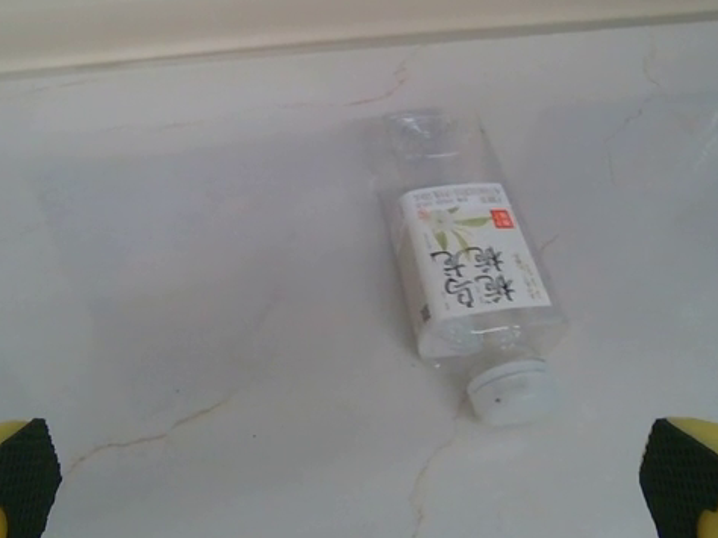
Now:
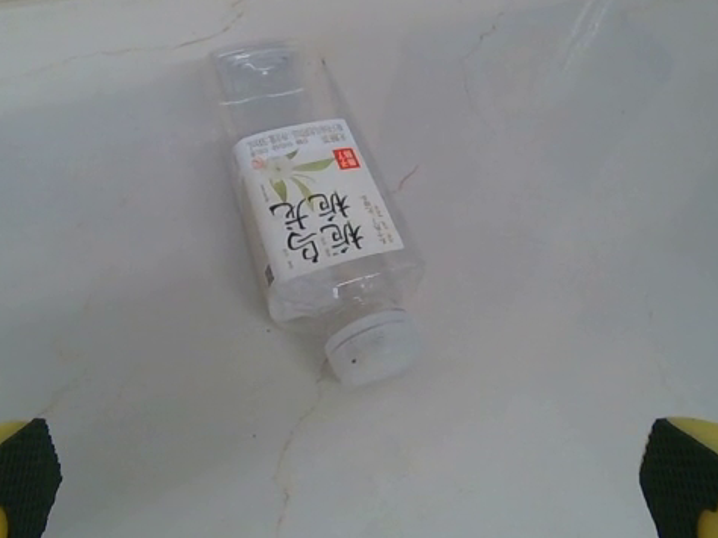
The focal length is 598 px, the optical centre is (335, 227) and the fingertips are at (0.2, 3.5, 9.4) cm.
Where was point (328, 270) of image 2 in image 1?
[480, 315]
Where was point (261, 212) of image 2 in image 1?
[422, 257]
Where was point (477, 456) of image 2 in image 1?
[604, 511]
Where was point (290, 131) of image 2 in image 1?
[452, 189]
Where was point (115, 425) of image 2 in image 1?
[275, 428]
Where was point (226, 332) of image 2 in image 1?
[377, 361]
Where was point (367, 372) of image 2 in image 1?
[506, 413]
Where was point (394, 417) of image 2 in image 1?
[525, 462]
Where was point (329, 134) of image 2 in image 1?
[487, 195]
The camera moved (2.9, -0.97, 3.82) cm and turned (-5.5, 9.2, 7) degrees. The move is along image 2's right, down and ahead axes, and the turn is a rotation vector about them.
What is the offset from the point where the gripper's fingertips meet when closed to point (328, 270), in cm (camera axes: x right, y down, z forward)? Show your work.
In image 1: (480, 315)
Lens distortion: small
With the camera's turn undone = (480, 315) rotated by (5.5, -9.2, -7) degrees = (387, 244)
Parallax in x = 387 − 328 = 59 px
Pixels from centre = 387 − 335 = 52 px
Depth = (focal length × move right − pixels from centre × move ahead) ÷ parallax = (598 × 2.9 − 52 × 3.82) ÷ 59 = (1734.2 − 198.64) ÷ 59 = 1535.56 ÷ 59 = 26.0 cm
Right of the camera = (x − centre x) × depth ÷ focal length = (328 − 335) × 26.0 ÷ 598 = -0.3 cm
Down from the camera = (y − centre y) × depth ÷ focal length = (270 − 227) × 26.0 ÷ 598 = 1.9 cm
Offset = (right, down, depth) − fingertips = (-0.3, 1.9, 26.0) − (0.2, 3.5, 9.4) = (-0.5, -1.6, 16.6) cm
Between the fingers? no
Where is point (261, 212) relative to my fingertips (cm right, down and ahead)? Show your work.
In image 1: (422, 257)
Lens distortion: small
With the camera's turn undone = (422, 257) rotated by (5.5, -9.2, -7) degrees = (325, 195)
Parallax in x = 325 − 261 = 64 px
Pixels from centre = 325 − 335 = -10 px
Depth = (focal length × move right − pixels from centre × move ahead) ÷ parallax = (598 × 2.9 − (-10) × 3.82) ÷ 64 = (1734.2 − (-38.2)) ÷ 64 = 1772.4 ÷ 64 = 27.7 cm
Right of the camera = (x − centre x) × depth ÷ focal length = (261 − 335) × 27.7 ÷ 598 = -3.4 cm
Down from the camera = (y − centre y) × depth ÷ focal length = (212 − 227) × 27.7 ÷ 598 = -0.7 cm
Offset = (right, down, depth) − fingertips = (-3.4, -0.7, 27.7) − (0.2, 3.5, 9.4) = (-3.6, -4.2, 18.3) cm
Between the fingers? no
